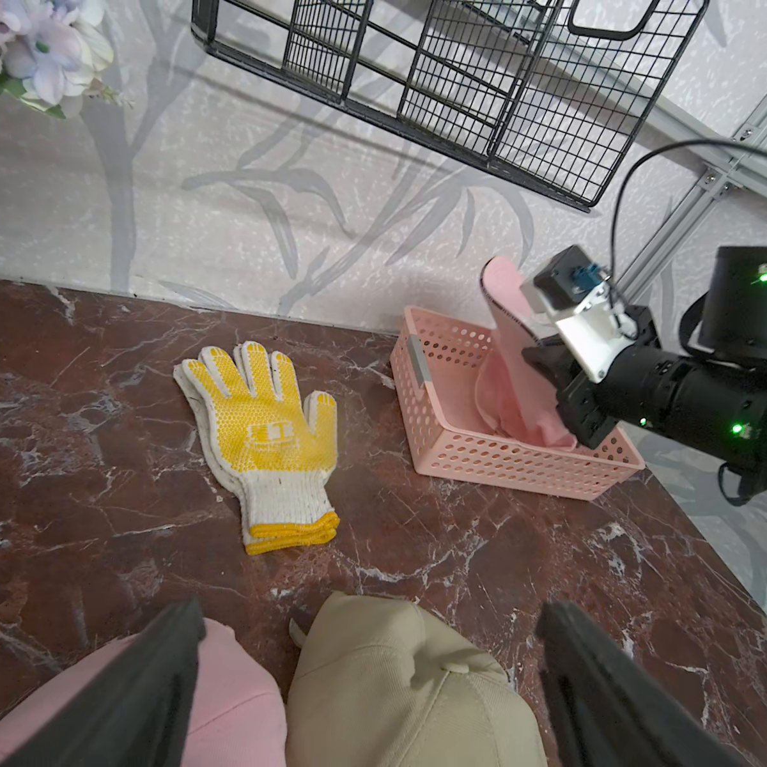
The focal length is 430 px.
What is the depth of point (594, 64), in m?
0.498
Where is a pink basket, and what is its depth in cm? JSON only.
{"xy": [442, 347], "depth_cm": 62.4}
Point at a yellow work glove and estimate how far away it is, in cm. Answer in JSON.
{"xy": [267, 438], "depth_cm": 42.4}
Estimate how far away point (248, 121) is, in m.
0.460
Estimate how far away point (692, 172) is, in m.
0.691
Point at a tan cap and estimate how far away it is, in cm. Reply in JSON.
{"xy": [399, 696], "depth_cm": 22.6}
